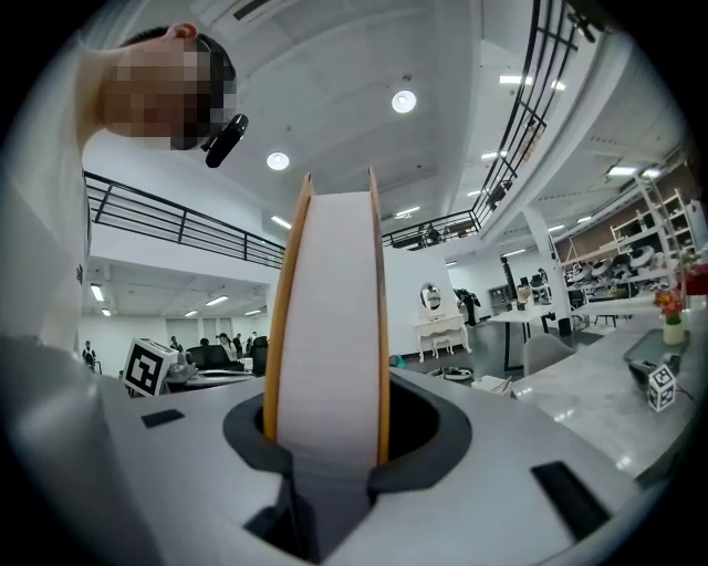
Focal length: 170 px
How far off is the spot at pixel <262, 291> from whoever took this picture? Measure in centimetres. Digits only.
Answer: 433.6
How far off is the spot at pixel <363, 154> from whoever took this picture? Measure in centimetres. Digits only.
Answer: 447.8
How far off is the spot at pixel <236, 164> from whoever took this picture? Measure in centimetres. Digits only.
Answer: 336.6
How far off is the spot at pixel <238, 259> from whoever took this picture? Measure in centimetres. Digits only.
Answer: 312.7
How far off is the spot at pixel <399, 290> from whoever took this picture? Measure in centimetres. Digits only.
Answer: 358.5
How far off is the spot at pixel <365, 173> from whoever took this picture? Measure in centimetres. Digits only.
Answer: 528.2
